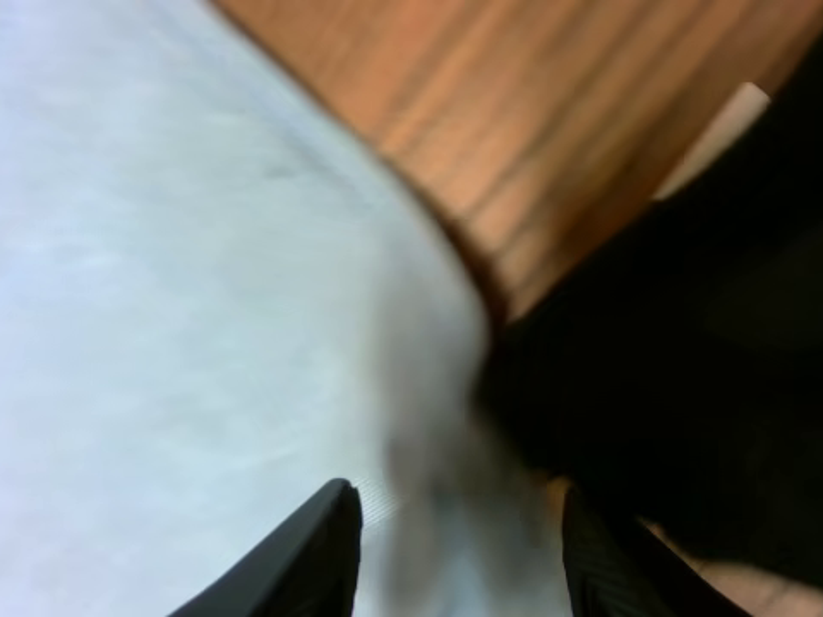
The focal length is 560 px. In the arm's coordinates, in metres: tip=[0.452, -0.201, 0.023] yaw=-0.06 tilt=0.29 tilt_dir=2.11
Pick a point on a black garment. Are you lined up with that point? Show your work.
Black garment: pixel (751, 376)
Going straight down, the gripper lands at: (478, 448)
Gap right in the picture ~ 0.052 m
Gap up in the picture ~ 0.020 m
Picture right, in the arm's axes = (cos(yaw), sin(yaw)) = (cos(-0.06), sin(-0.06)) = (0.998, -0.060)
Picture up, in the arm's axes = (-sin(yaw), cos(yaw)) = (0.060, 0.998)
Move = gap right * picture right + gap up * picture up = 0.052 * (0.998, -0.060) + 0.020 * (0.060, 0.998) = (0.053, 0.017) m
Target = tip + move = (0.452, -0.201) + (0.053, 0.017) = (0.505, -0.184) m
Length of the move = sqrt(0.053**2 + 0.017**2) = 0.056 m
Lined up (within 0.02 m)? 0.056 >= 0.02, so no
